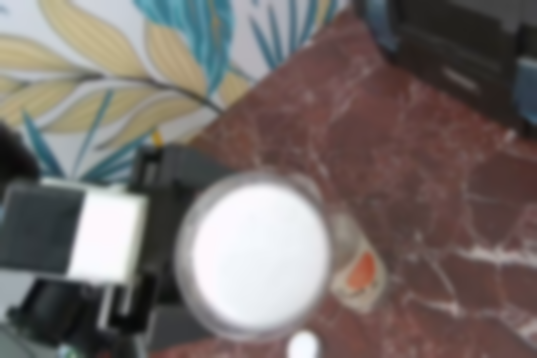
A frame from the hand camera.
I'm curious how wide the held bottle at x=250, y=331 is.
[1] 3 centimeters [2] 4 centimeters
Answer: 2
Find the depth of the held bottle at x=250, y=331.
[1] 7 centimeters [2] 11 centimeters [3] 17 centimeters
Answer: 2
